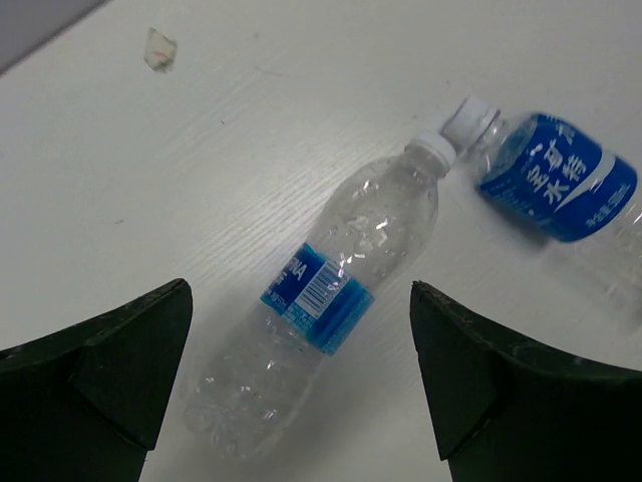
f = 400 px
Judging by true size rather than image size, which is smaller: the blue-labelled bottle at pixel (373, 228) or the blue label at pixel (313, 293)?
blue label
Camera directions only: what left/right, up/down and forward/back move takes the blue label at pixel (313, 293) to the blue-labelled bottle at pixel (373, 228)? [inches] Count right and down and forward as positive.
1.5, -1.5, 0.9
